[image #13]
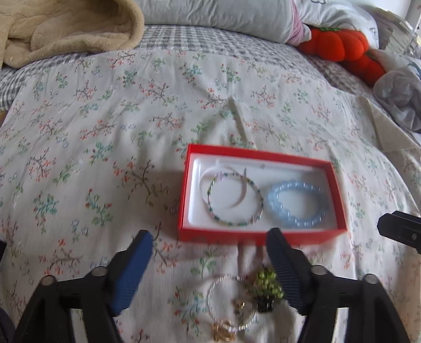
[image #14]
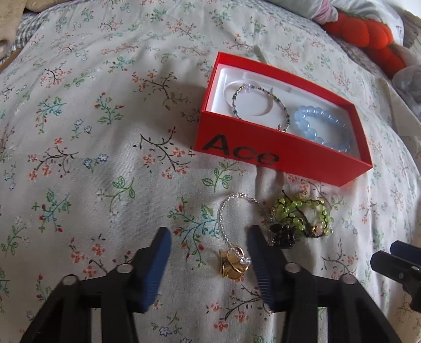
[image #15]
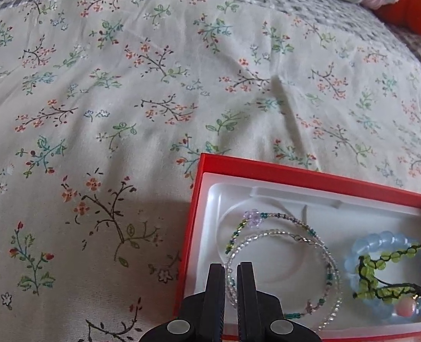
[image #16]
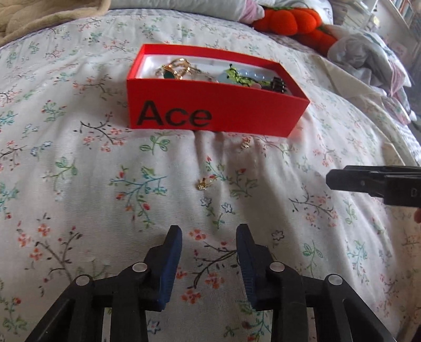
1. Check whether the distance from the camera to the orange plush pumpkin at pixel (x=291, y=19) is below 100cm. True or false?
True.
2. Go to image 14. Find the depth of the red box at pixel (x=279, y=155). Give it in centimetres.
16.8
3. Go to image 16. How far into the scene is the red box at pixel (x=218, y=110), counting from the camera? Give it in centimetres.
17.5
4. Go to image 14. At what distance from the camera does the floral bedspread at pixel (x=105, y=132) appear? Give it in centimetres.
16.5
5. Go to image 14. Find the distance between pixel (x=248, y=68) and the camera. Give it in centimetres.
18.2
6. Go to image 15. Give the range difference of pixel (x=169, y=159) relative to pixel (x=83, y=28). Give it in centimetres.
-9.2
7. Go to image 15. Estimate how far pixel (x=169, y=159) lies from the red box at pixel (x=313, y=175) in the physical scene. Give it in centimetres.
10.8
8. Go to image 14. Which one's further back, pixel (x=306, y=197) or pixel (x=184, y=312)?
pixel (x=306, y=197)
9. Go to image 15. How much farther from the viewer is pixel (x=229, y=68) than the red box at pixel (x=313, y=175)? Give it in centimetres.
16.0
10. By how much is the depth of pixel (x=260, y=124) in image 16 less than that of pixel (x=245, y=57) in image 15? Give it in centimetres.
11.8
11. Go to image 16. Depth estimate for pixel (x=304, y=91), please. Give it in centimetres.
32.7
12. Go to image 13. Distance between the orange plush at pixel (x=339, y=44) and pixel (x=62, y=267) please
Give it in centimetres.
96.4
